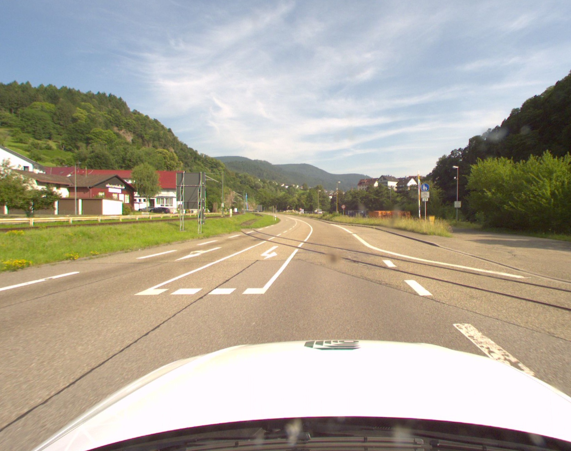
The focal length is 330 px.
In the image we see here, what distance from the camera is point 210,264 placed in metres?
10.5

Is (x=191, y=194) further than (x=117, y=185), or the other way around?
(x=117, y=185)

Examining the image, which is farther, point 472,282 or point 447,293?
point 472,282

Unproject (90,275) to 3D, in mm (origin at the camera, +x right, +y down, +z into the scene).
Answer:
(-4879, 1232, 9259)

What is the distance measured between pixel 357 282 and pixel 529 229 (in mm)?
26158

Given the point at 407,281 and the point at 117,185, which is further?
the point at 117,185

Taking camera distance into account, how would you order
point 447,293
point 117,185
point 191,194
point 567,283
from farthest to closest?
point 117,185 → point 191,194 → point 567,283 → point 447,293

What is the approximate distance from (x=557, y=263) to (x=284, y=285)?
7.91 m

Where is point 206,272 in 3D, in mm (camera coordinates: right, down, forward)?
(-1977, 1182, 9024)

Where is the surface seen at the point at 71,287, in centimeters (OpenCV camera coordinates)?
(-442, 127, 770)

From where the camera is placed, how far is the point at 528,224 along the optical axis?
26.4 meters

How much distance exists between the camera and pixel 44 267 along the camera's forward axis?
11.0m

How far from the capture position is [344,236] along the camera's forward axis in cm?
2164

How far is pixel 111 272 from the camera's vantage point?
9585 millimetres

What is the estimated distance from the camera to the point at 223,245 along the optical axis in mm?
17829

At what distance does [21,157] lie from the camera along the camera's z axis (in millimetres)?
71681

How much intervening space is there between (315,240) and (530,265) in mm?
11638

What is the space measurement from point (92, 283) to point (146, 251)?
7.82 meters

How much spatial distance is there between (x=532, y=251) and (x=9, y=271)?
16712 millimetres

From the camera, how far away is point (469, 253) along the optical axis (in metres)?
11.4

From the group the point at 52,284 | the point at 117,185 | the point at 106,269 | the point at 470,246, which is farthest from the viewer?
the point at 117,185

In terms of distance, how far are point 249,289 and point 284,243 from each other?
36.4ft

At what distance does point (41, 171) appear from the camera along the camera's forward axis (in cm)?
7898
